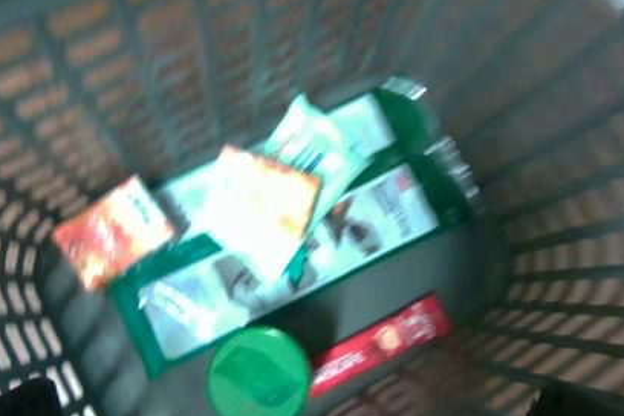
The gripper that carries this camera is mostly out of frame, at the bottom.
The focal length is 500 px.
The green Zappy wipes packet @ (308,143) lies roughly 32.2 centimeters from the fingertips.
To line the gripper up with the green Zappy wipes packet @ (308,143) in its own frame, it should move 1.2 centimeters right and 3.8 centimeters down.
